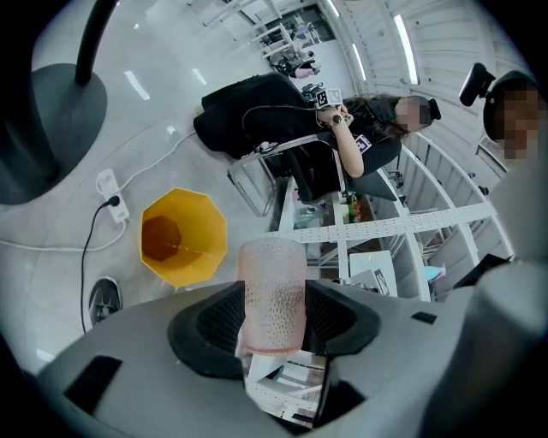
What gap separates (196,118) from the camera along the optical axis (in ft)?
1.471

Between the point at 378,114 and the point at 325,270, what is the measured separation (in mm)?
1283

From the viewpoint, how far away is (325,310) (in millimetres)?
68

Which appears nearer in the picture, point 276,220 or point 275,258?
point 275,258

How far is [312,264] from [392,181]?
3.479ft

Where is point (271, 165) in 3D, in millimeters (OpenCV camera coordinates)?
(-35, -524, 1257)

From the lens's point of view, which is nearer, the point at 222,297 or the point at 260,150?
the point at 222,297

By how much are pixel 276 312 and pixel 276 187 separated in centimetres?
129.0

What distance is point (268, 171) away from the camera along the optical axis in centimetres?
121.8

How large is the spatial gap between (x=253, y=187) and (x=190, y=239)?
672 mm

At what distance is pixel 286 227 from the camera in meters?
1.044

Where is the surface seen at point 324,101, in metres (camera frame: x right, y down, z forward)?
(0.180, -0.431, 0.369)

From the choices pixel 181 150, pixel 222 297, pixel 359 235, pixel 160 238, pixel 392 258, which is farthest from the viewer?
pixel 392 258

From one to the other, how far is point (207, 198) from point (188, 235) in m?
0.216

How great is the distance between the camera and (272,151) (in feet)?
1.918

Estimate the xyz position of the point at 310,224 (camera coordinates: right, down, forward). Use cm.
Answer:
(33.0, 6.8, 119.7)

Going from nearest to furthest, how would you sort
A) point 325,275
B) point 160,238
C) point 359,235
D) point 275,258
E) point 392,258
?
point 275,258
point 160,238
point 359,235
point 392,258
point 325,275

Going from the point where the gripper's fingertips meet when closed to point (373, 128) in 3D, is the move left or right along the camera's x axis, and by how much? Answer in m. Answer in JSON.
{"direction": "right", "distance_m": 0.442}

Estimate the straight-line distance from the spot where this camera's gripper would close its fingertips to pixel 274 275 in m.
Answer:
0.017

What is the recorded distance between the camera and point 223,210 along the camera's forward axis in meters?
0.695

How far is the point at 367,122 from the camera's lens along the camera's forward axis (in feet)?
1.458

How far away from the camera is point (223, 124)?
0.462m

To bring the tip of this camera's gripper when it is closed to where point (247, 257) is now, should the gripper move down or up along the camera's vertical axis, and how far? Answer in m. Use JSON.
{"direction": "up", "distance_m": 0.020}

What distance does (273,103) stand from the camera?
15.71 inches

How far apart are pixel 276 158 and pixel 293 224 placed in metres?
0.648

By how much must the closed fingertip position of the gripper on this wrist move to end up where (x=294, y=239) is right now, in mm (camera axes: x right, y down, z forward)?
(128, 104, 778)

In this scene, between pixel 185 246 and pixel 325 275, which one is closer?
pixel 185 246
